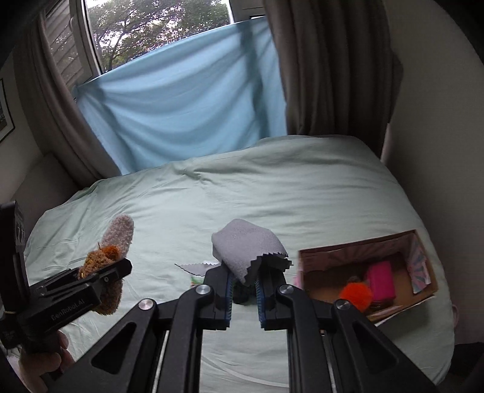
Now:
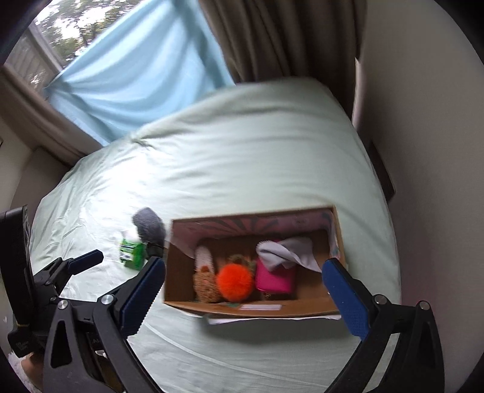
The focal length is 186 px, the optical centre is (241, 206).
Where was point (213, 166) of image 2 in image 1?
[298, 207]
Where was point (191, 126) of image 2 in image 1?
[259, 167]
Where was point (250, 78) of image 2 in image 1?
[305, 131]
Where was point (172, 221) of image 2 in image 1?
[300, 251]
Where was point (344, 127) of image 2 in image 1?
[389, 178]
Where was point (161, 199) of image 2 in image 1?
hidden
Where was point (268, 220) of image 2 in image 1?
[380, 244]
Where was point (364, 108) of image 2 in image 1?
[390, 163]
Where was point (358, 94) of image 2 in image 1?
[385, 151]
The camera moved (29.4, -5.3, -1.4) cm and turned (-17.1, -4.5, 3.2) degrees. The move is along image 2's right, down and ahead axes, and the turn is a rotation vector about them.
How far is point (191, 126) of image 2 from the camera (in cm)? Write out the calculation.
Same point in image 1: (259, 167)
Lens distortion: too large to triangulate
Depth ≈ 63.5 cm
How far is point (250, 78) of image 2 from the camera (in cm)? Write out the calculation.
Same point in image 1: (305, 131)
Lens distortion: too large to triangulate
Depth ≈ 62.4 cm
